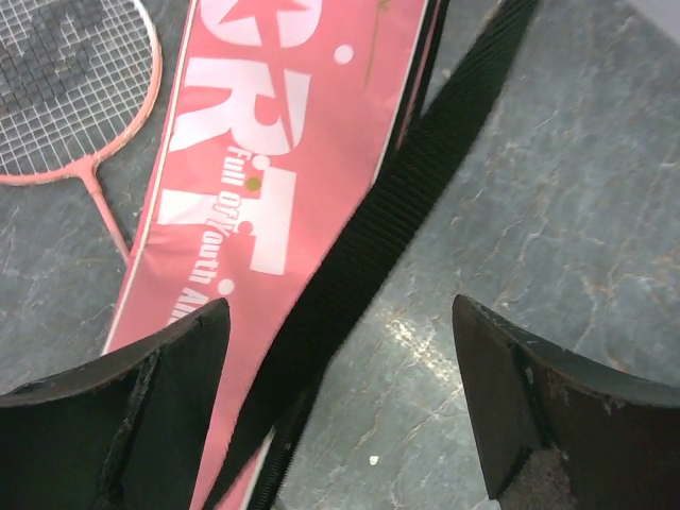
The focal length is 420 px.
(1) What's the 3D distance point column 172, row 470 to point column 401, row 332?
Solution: About 9.5 inches.
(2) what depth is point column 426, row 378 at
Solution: About 12.6 inches.
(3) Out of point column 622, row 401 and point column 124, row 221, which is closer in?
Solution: Point column 622, row 401.
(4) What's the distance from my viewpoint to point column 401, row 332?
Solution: About 12.8 inches.
